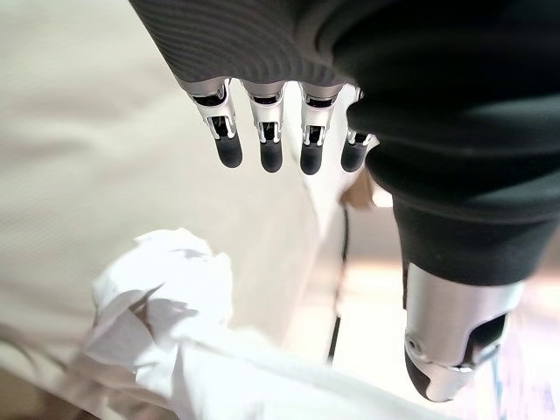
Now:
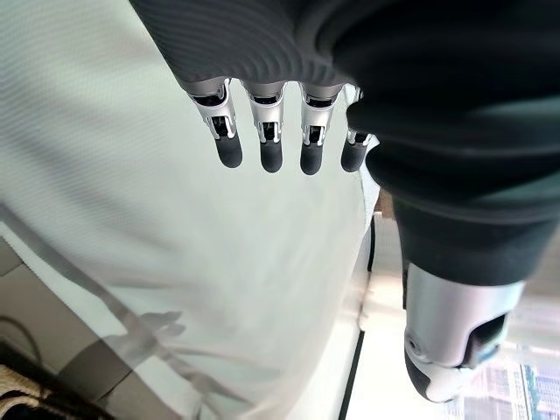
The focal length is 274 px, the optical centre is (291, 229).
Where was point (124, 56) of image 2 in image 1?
[53, 140]
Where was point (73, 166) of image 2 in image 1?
[16, 239]
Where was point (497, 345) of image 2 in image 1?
on the gripper
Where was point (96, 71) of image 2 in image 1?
[28, 158]
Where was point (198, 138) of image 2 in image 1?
[133, 200]
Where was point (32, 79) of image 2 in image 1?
out of view
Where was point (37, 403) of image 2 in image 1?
out of view
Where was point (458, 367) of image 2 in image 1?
on the gripper
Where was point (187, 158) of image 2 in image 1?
[124, 220]
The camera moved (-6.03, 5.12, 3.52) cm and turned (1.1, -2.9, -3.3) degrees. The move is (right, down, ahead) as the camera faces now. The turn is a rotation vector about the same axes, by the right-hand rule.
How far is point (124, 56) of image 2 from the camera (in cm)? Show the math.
Match in image 1: (53, 140)
Lens distortion: small
With the camera's turn undone = (53, 140) rotated by (-1.1, 2.9, 3.3) degrees = (83, 137)
Shift in y = 137 − 56 = 81 px
Pixels from centre = 137 − 229 = -92 px
Depth = (focal length × move down − pixels from centre × move ahead) ÷ shift = (274 × 5.12 − (-92) × 3.52) ÷ 81 = (1402.88 − (-323.84)) ÷ 81 = 1726.72 ÷ 81 = 21.3 cm
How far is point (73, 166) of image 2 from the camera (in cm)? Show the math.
Match in image 1: (16, 239)
Lens distortion: small
With the camera's turn undone = (16, 239) rotated by (-1.1, 2.9, 3.3) degrees = (42, 229)
Shift in y = 229 − 166 = 63 px
Pixels from centre = 229 − 229 = 0 px
Depth = (focal length × move down − pixels from centre × move ahead) ÷ shift = (274 × 5.12 − 0 × 3.52) ÷ 63 = (1402.88 − 0) ÷ 63 = 1402.88 ÷ 63 = 22.3 cm
